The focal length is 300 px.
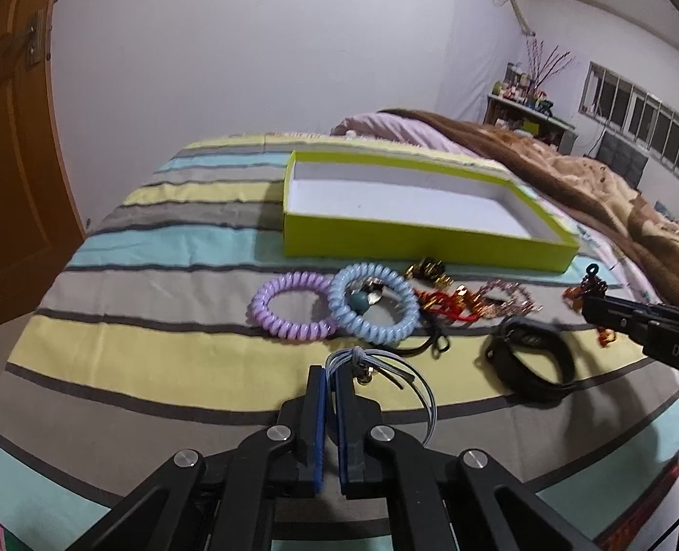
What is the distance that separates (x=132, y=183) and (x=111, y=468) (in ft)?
4.247

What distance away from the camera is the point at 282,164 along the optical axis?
35.7cm

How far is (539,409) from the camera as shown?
0.427ft

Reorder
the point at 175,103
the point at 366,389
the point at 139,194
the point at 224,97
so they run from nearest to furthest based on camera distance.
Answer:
the point at 366,389 < the point at 139,194 < the point at 175,103 < the point at 224,97

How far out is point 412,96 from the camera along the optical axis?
1.560 meters

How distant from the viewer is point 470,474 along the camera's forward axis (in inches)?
2.18

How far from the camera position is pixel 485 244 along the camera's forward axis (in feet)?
0.698

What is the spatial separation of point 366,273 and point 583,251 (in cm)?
31.5

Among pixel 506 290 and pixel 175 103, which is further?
pixel 175 103

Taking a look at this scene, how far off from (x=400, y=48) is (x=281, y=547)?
6.171 ft

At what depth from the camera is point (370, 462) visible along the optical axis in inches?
2.63

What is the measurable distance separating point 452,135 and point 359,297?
689mm

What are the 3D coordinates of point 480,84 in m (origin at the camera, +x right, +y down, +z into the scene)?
(1.102, -1.516, 1.805)

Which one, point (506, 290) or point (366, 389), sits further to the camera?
point (506, 290)

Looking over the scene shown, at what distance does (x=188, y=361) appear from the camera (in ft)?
0.446

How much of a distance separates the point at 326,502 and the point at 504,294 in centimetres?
19.1

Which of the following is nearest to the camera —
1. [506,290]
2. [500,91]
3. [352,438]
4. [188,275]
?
[352,438]

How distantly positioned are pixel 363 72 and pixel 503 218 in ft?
4.610

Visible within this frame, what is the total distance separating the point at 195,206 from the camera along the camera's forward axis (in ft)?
0.842

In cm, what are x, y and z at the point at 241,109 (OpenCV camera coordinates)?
(-41.6, -73.0, 110.8)

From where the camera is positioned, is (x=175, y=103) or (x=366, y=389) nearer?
(x=366, y=389)

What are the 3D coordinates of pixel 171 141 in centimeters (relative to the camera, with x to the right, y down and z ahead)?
(-68.7, -57.1, 101.2)

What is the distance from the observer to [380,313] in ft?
0.586
